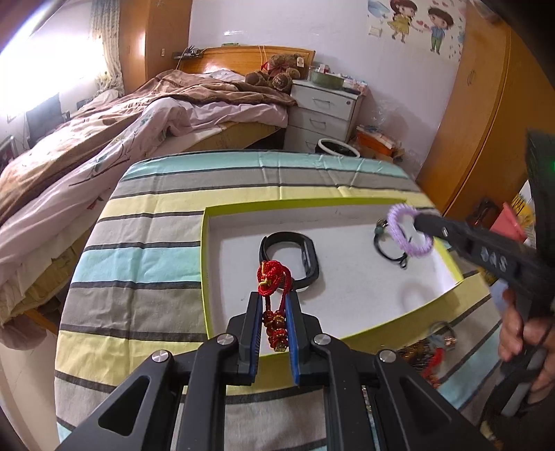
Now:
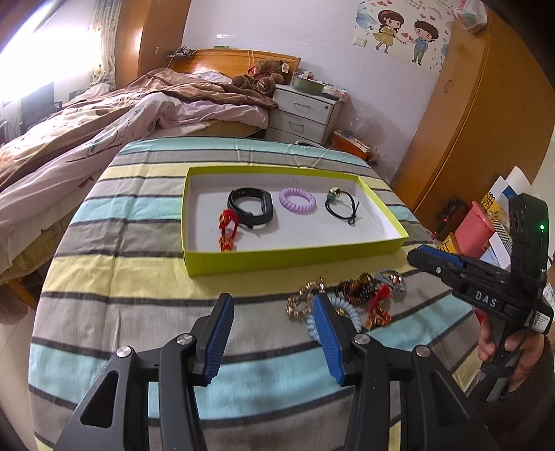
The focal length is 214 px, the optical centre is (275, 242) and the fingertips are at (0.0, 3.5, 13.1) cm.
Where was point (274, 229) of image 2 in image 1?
[320, 290]
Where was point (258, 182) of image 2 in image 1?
[294, 218]
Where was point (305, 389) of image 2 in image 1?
out of view
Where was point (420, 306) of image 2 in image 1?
[465, 359]
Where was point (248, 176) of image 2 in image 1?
[282, 212]
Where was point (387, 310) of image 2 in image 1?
[437, 373]
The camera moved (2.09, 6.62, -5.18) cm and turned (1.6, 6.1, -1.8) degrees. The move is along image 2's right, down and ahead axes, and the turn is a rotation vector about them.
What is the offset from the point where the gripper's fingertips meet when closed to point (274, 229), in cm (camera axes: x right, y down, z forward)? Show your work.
In image 1: (320, 290)
Lens distortion: small
Without the rotation = (320, 290) rotated by (-1.6, -6.1, 1.8) degrees = (295, 297)
Disparity in y = 297 - 229 = 68 px
Pixels from centre = 297 - 242 = 55 px
Depth = (focal length * move down - pixels from centre * move ahead) / disparity = (214 * 6.62 - 55 * (-5.18)) / 68 = (1416.68 - (-284.9)) / 68 = 1701.58 / 68 = 25.0 cm
Right of the camera = (x - centre x) * depth / focal length = (274 - 275) * 25.0 / 214 = -0.1 cm
Down from the camera = (y - centre y) * depth / focal length = (229 - 242) * 25.0 / 214 = -1.5 cm
Offset = (right, down, depth) - fingertips = (-0.1, -1.5, 25.0) - (0.0, 3.5, 13.1) = (-0.1, -5.0, 11.9) cm
Between the fingers? no
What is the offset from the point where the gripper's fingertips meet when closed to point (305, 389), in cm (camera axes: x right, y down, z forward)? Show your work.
In image 1: out of view, so can't triangulate
Depth ~ 13.7 cm
Right of the camera ~ 2.4 cm
Down from the camera ~ 11.4 cm
Offset = (right, down, depth) - fingertips = (2.4, 11.4, 13.7) - (0.0, 3.5, 13.1) = (2.4, 7.9, 0.6) cm
Between the fingers? no
